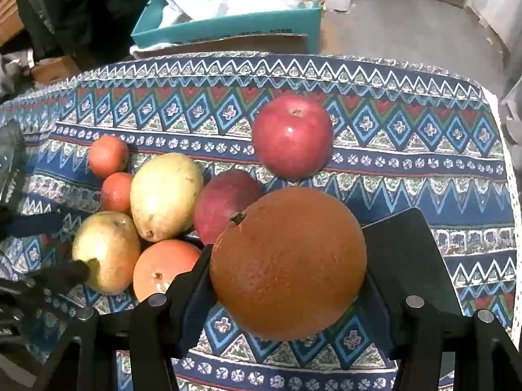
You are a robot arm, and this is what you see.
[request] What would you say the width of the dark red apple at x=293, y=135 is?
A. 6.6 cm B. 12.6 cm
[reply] A
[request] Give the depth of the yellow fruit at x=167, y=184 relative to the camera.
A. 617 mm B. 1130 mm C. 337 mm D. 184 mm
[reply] D
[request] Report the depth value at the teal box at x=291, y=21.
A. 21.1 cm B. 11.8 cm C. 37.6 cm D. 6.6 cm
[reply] C
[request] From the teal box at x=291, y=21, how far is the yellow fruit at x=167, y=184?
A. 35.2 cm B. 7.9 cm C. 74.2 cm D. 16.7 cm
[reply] A
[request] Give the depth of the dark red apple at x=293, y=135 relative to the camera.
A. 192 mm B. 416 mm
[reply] A
